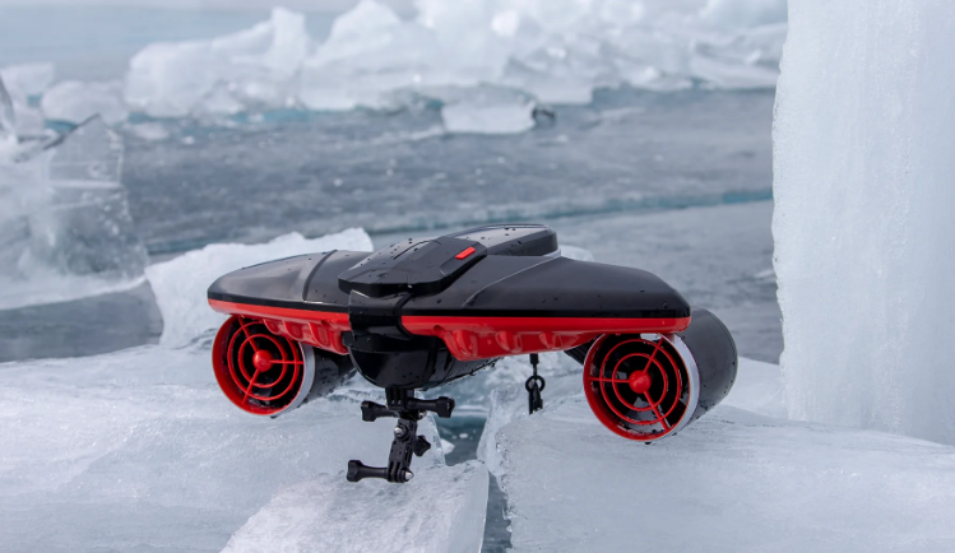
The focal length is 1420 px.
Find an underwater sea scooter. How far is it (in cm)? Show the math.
Pixel: (466, 331)
Edge pixels: (225, 324), (733, 343)
Span in the image = sqrt((733 - 225)^2 + (343 - 324)^2) = 508 px
True span: about 46.0 cm
Distance = focal length * true span / span in the image = 1420 * 46.0 / 508 = 128.6 cm
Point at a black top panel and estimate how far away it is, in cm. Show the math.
Pixel: (462, 279)
Edge pixels: (225, 275), (687, 306)
Span in the image = sqrt((687 - 225)^2 + (306 - 275)^2) = 463 px
True span: about 41.4 cm
Distance = focal length * true span / span in the image = 1420 * 41.4 / 463 = 127.0 cm
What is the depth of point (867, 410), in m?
1.543
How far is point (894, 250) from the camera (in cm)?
151.7
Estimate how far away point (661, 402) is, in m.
1.276
